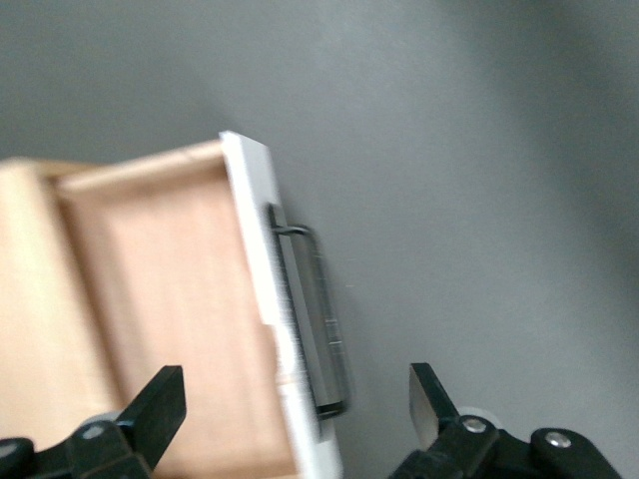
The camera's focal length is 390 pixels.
The handle - right of the hand or not?
Answer:
yes
Need the vertical delta between the gripper's pointing axis and the handle in end-effector coordinates.
Answer:
8.7 cm down
How much approach distance remains between the fingertips and the handle?
Answer:
14.5 cm
